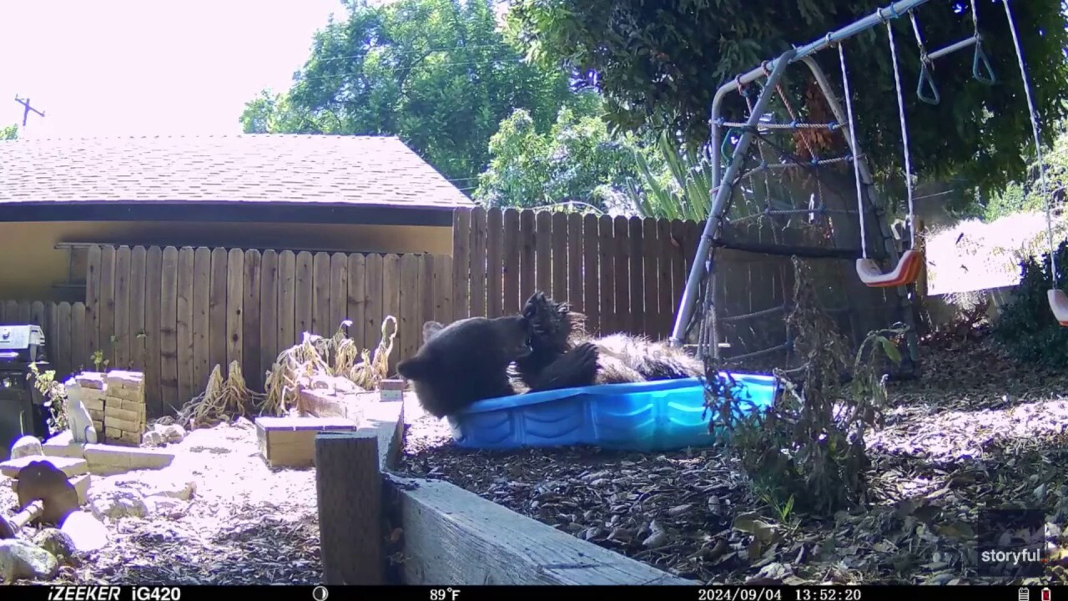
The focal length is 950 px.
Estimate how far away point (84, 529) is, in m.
3.46
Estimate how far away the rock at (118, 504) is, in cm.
392.0
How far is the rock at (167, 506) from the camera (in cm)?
409.4
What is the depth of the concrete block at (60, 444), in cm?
522.3
